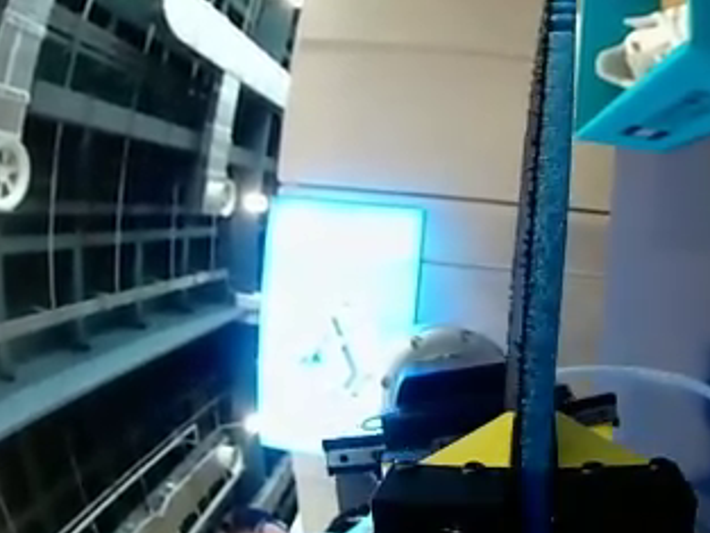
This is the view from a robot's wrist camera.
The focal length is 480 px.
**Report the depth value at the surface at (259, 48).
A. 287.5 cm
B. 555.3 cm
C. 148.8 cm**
B.

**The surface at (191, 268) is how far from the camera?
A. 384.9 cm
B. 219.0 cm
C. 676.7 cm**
C.

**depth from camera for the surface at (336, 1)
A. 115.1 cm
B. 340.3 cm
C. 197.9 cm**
C.

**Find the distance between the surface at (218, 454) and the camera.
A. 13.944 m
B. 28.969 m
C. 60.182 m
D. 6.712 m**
D.

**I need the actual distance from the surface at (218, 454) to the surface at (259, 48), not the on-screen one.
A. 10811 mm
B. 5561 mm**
B.

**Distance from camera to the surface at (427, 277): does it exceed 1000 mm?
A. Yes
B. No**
A.

